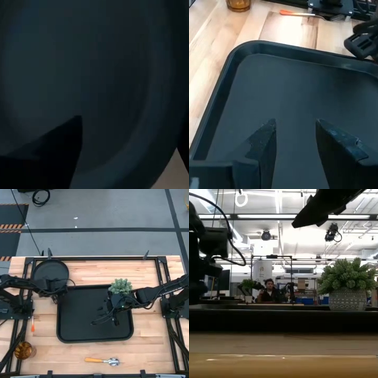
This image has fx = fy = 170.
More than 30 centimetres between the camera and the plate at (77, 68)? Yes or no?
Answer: no
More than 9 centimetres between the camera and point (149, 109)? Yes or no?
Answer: yes
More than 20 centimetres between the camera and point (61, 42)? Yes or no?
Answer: no
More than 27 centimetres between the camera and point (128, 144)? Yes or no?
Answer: no
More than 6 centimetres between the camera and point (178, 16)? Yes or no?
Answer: yes
